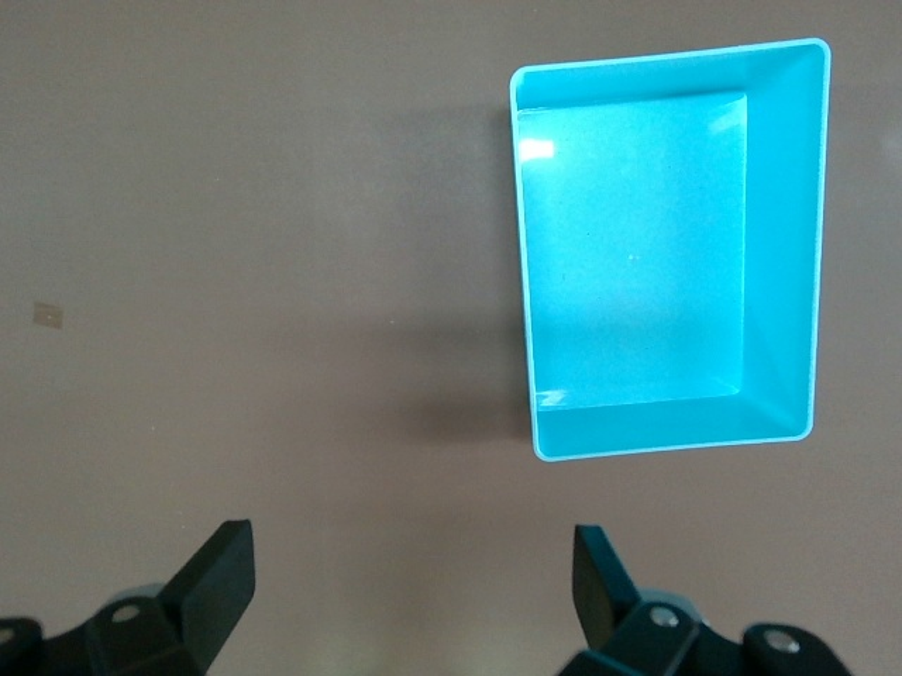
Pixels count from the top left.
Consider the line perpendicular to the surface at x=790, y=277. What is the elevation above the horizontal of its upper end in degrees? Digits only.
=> 1
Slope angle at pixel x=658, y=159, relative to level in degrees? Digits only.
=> 0
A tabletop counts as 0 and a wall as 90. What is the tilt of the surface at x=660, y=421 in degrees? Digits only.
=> 86
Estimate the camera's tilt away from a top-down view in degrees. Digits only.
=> 11
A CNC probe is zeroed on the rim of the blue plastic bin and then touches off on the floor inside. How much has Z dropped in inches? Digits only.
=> 4.0
